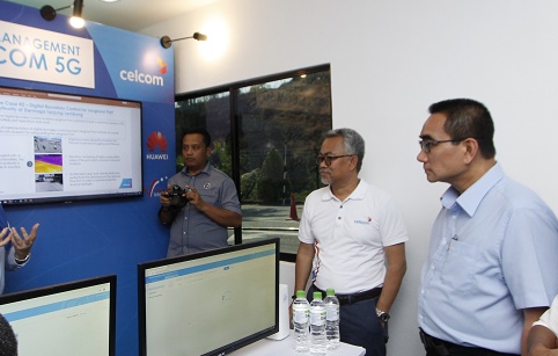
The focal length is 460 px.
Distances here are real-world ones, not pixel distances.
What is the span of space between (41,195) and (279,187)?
1.71 meters

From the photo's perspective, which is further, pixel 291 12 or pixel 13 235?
pixel 291 12

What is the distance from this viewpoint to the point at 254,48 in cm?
351

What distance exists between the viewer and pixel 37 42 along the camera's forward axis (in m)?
2.83

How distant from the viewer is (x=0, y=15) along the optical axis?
105 inches

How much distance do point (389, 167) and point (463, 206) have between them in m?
1.03

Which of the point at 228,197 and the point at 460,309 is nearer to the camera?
the point at 460,309

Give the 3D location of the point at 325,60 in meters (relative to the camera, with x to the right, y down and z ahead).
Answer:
(0.29, -0.75, 3.14)

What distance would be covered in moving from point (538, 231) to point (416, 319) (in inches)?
47.5

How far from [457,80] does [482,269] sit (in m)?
1.23

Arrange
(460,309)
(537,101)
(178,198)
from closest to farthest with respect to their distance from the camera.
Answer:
1. (460,309)
2. (537,101)
3. (178,198)

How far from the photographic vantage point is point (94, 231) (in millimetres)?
3051

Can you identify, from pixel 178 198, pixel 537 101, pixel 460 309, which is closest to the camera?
pixel 460 309

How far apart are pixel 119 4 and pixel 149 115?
0.94 m

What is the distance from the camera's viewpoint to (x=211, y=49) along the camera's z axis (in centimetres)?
377

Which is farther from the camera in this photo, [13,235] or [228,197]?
[228,197]

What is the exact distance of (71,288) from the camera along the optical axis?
110 cm

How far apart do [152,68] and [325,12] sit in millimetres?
1402

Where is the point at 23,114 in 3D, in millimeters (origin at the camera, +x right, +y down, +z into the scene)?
(-1583, -397, 2690)

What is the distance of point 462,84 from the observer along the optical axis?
2.62 metres

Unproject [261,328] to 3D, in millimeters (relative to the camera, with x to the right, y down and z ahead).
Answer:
(-76, 612, 1818)

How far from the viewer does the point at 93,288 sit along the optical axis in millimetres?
1159

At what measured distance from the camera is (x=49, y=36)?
2.90 metres
